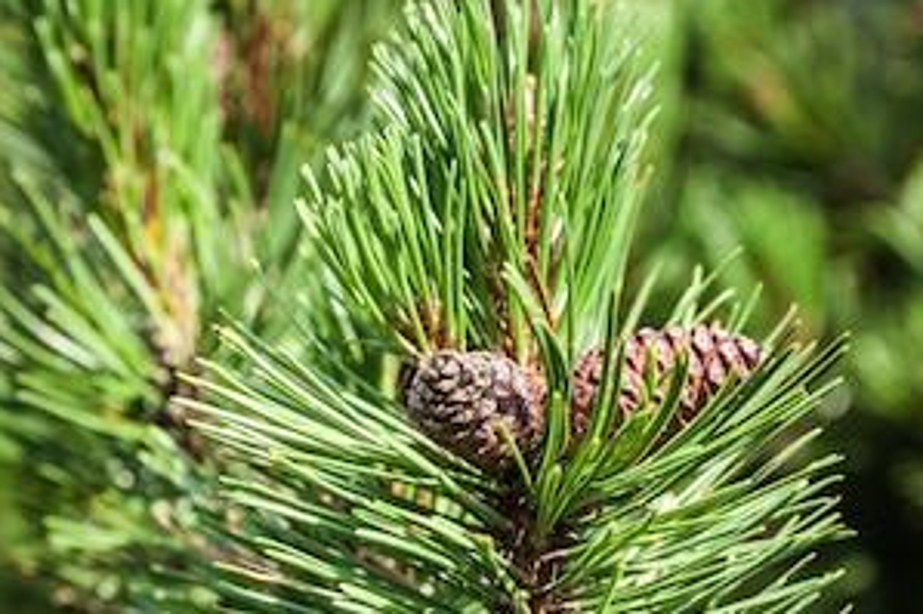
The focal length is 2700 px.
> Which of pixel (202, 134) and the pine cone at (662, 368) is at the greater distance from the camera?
Pixel (202, 134).
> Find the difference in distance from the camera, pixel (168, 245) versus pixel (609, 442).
0.151 m.
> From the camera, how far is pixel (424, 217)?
0.551 m.
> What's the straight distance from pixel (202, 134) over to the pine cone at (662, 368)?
0.184 m.
